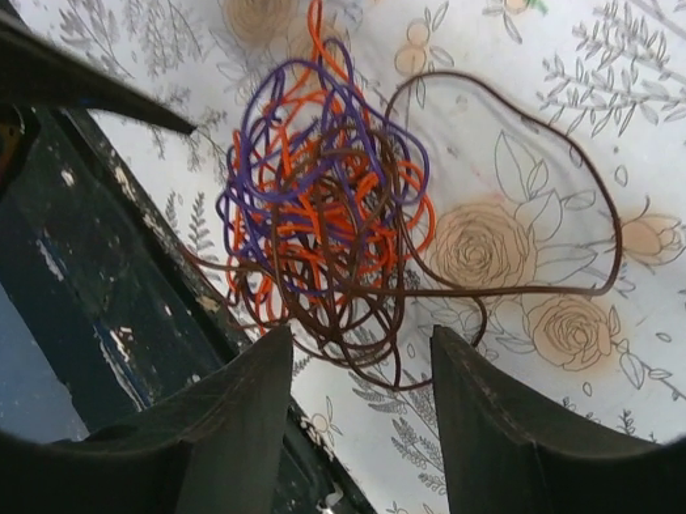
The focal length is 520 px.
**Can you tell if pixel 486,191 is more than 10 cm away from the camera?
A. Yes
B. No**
A

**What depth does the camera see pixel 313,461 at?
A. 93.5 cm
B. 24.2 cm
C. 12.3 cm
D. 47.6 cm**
B

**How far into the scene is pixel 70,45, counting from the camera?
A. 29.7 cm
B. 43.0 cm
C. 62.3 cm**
A

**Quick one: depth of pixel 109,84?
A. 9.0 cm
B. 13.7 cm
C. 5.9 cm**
B

